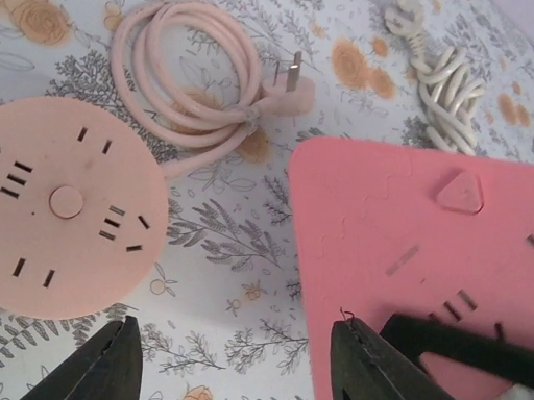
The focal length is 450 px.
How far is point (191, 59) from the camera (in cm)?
29.5
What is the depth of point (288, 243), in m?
0.303
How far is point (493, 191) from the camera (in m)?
0.155
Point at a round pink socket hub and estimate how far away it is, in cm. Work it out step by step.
Position in the image: (51, 197)
Edges: (51, 97), (51, 318)
Span in the image = 318 - 97 = 221 px
Actual span ≈ 9.8 cm
Depth = focal length × actual span / span in the image = 450 × 9.8 / 221 = 20.0 cm
